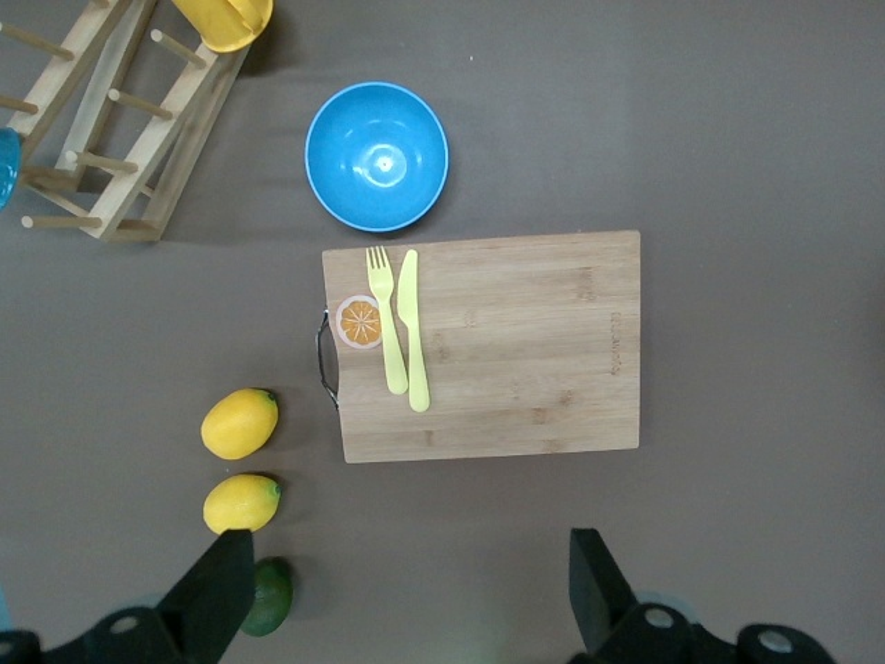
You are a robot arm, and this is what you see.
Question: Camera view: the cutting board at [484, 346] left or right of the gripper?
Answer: right

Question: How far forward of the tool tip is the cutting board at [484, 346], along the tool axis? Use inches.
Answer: 16.0

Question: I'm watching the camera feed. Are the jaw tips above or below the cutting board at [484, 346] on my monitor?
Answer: below

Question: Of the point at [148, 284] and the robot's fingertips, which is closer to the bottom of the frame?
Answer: the robot's fingertips

